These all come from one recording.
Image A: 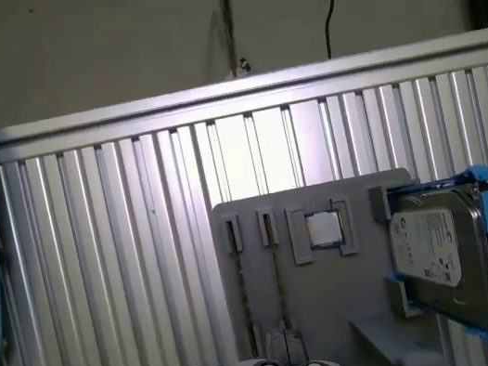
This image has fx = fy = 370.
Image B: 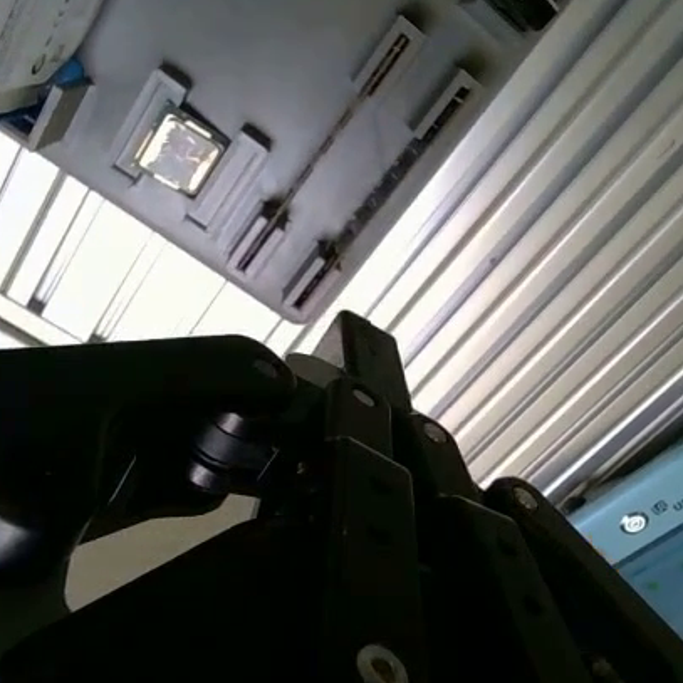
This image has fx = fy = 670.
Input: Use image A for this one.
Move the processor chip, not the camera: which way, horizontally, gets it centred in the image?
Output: left
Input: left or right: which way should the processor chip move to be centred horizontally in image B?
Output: right
